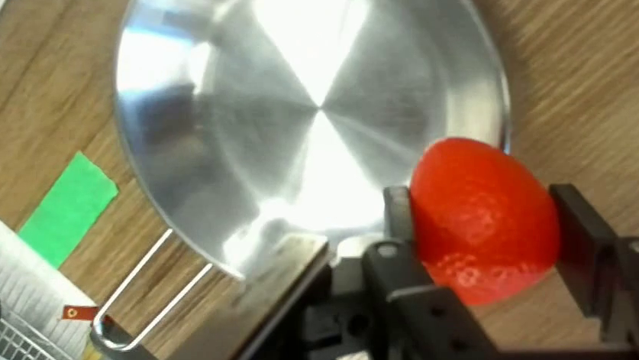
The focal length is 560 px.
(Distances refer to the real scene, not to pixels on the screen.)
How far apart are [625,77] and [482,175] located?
0.239 ft

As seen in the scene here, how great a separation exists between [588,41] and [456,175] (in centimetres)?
7.3

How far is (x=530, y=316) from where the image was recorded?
0.716 feet

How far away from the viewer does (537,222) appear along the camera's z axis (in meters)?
0.145

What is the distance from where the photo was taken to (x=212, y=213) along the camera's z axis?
22.9cm

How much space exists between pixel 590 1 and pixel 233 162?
144 mm

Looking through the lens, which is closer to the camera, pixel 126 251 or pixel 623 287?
pixel 623 287

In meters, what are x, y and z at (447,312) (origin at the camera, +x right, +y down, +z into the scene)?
(0.022, 0.023, 0.096)

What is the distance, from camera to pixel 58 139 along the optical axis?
25.4 cm

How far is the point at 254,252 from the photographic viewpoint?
0.228 m

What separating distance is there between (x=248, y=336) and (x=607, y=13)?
15.1 cm

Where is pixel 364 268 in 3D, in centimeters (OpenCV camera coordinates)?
(1.0, 1.9, 12.3)

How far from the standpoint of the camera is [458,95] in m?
0.188

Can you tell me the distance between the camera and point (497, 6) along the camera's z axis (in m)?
0.181

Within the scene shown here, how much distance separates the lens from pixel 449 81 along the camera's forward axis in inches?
7.43

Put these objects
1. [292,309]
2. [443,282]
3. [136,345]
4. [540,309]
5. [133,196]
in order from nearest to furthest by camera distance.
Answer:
[292,309], [443,282], [540,309], [133,196], [136,345]

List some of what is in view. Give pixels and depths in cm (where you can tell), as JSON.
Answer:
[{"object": "wire handle", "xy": [130, 278]}, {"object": "pan", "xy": [311, 108], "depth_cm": 21.3}]
